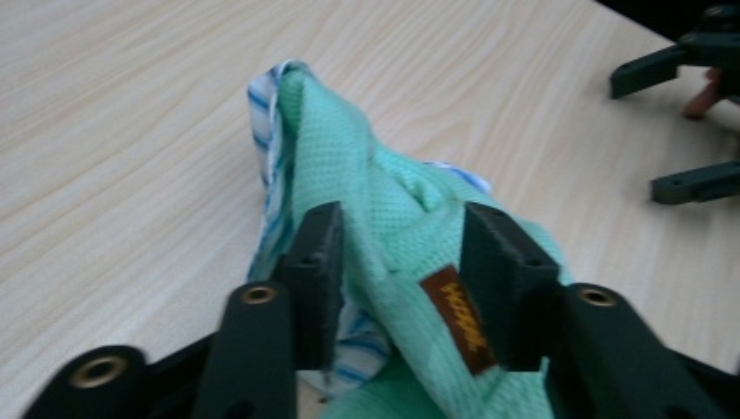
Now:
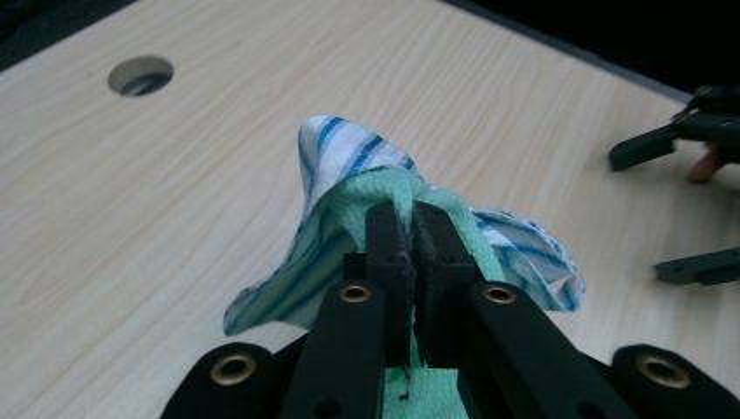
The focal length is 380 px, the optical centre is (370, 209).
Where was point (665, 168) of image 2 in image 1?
[663, 102]
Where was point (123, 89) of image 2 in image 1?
out of view
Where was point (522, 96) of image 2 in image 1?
[524, 19]
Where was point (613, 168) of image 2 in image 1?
[612, 94]
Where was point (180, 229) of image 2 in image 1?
[141, 99]
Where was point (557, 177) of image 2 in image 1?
[556, 96]
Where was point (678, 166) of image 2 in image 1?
[674, 102]
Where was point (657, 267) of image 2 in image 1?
[653, 183]
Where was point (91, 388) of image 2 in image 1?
[18, 250]
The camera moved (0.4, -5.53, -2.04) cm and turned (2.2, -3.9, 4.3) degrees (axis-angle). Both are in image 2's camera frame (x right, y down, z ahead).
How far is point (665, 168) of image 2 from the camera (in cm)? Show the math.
Match in image 1: (663, 102)
Lens distortion: small
Without the rotation = (663, 102) rotated by (-2.2, 3.9, -4.3) degrees = (694, 88)
Disparity in y = 88 − 168 = -80 px
Pixels from centre = 88 − 209 = -121 px
Depth = (focal length × move down − pixels from centre × move ahead) / disparity = (380 × (-5.53) − (-121) × (-2.04)) / (-80) = (-2101.4 − 246.84) / (-80) = -2348.24 / (-80) = 29.4 cm
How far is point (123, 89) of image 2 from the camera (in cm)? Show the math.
Match in image 1: out of view, so can't triangulate
Depth by eye ≈ 30.1 cm
